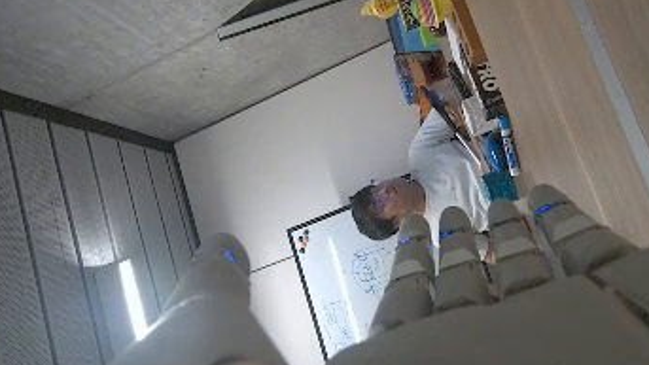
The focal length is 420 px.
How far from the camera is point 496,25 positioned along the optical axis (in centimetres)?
45.3

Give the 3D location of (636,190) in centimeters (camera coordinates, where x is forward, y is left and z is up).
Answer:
(26.9, -20.7, -0.5)

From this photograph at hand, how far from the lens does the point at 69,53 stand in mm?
1669

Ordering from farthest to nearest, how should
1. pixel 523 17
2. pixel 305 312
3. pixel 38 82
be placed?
pixel 305 312
pixel 38 82
pixel 523 17

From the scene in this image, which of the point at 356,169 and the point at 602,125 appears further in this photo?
the point at 356,169

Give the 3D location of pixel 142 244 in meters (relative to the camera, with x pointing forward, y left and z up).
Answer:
(2.217, 0.944, -0.304)

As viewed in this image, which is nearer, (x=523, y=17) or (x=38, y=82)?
(x=523, y=17)

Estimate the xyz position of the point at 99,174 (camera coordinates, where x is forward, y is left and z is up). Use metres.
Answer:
(2.058, 1.075, 0.029)

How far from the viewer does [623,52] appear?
233 millimetres

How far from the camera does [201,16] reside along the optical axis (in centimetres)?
171.4

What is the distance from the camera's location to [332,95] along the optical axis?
2.50m

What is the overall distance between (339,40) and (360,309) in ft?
4.27

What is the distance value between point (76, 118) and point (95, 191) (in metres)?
0.34

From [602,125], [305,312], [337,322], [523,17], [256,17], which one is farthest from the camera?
[305,312]

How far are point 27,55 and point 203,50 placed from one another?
65.0 centimetres

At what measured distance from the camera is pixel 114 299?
187.5cm

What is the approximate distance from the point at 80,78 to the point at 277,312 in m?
1.51

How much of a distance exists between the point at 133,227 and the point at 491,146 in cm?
188.5

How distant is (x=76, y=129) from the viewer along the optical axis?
201.3 centimetres

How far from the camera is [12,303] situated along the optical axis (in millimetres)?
1496

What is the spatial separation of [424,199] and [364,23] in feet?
3.33

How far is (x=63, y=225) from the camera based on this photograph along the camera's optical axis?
1783 millimetres

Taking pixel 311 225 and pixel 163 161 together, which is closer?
pixel 311 225
